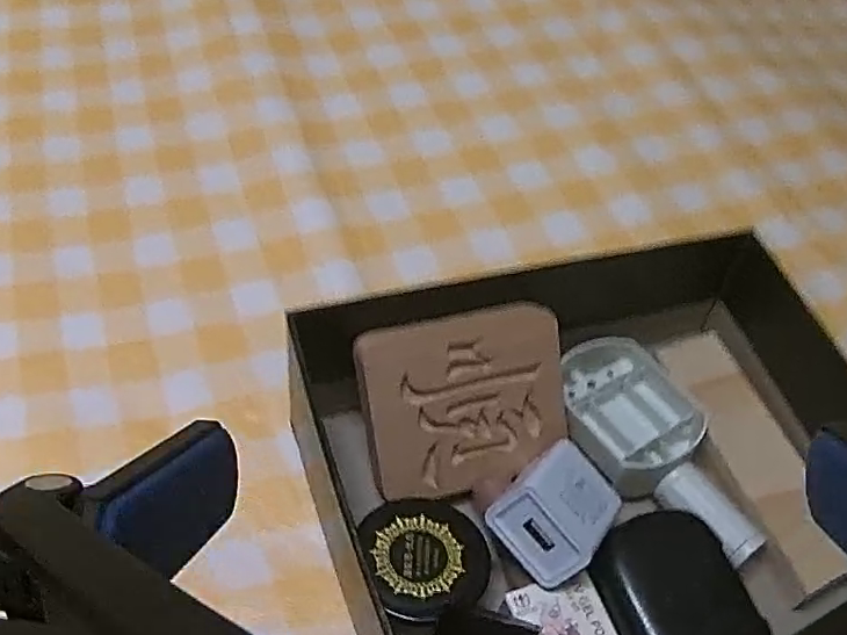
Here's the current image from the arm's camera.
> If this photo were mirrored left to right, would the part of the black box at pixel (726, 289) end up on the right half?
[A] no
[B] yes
[A]
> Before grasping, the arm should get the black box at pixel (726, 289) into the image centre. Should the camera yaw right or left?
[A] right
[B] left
[A]
